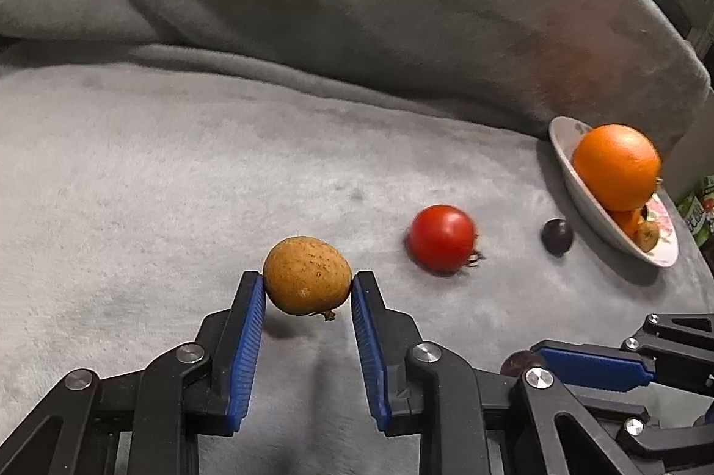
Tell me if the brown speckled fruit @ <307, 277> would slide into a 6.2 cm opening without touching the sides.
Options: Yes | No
Yes
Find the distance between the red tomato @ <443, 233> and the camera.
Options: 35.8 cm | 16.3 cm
16.3 cm
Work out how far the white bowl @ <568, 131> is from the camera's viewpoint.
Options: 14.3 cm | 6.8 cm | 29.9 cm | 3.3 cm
29.9 cm
